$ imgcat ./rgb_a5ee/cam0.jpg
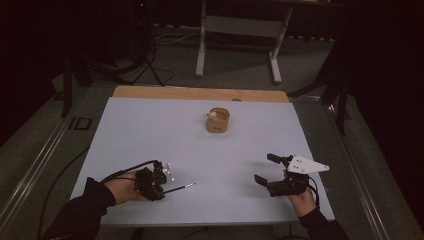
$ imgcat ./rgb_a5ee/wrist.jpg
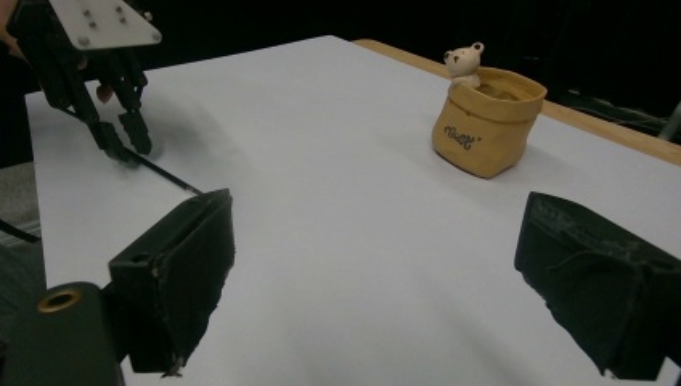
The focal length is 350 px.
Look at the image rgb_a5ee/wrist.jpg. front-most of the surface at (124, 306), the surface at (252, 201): The surface at (124, 306)
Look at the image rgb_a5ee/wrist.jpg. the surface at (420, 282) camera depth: 23.0 cm
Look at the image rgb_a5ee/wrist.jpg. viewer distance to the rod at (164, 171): 32.2 cm
